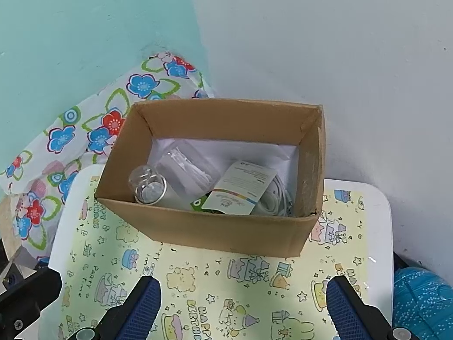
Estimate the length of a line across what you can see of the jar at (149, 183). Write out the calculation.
Real size ≈ 4.1 cm
Endpoints: (133, 191), (163, 177)
Size in the image = √((163 − 133)² + (191 − 177)²) = 33 px
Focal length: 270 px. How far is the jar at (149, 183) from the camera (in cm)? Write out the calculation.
Depth = focal length × real size / size in the image = 270 × 4.1 / 33 = 33.5 cm
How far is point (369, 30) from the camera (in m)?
0.24
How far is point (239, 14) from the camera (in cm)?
36.0
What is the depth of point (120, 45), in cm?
52.1
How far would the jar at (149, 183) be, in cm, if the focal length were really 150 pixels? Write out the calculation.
Depth = focal length × real size / size in the image = 150 × 4.1 / 33 = 18.6 cm
